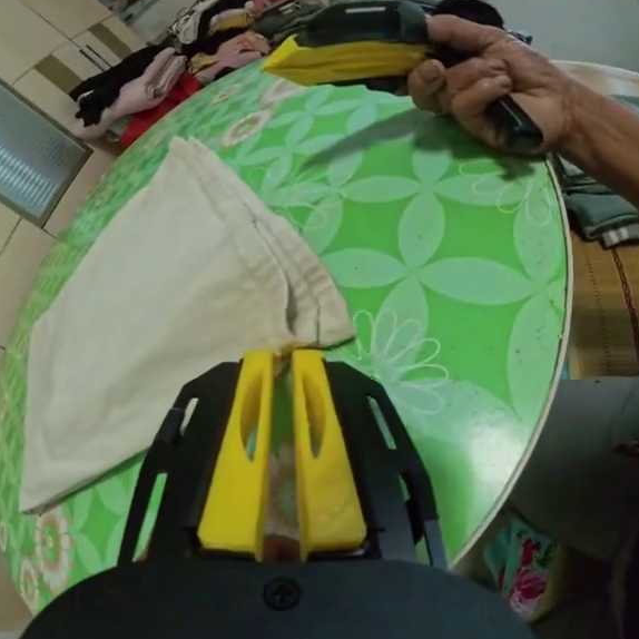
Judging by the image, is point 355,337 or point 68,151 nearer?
point 355,337

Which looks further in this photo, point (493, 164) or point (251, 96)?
point (251, 96)

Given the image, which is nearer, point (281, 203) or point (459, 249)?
point (459, 249)

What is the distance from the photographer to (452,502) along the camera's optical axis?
0.463 feet

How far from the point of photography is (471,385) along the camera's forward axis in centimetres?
16.9

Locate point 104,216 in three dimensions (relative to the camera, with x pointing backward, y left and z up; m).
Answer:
(-0.612, 0.499, 0.262)

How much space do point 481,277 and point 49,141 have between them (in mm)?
1771

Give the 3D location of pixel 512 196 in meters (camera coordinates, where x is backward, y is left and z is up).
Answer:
(-0.218, -0.155, 0.099)

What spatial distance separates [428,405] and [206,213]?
0.911ft

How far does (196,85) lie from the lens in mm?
1438

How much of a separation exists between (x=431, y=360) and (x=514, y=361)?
0.167ft

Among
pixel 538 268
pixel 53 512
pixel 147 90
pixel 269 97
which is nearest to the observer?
pixel 538 268

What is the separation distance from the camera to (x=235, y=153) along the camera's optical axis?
42.9cm

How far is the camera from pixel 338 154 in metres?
0.32

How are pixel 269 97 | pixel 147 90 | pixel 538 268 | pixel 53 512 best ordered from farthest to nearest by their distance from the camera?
pixel 147 90
pixel 269 97
pixel 53 512
pixel 538 268

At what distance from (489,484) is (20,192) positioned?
5.493ft

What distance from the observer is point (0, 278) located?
81.4 centimetres

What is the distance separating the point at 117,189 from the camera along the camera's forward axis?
0.67 metres

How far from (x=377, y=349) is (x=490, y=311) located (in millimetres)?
77

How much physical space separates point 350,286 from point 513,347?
0.393 ft

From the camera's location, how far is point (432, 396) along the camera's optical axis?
0.575ft

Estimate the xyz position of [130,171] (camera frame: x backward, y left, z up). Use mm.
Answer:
(-685, 479, 408)

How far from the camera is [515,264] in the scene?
0.19m
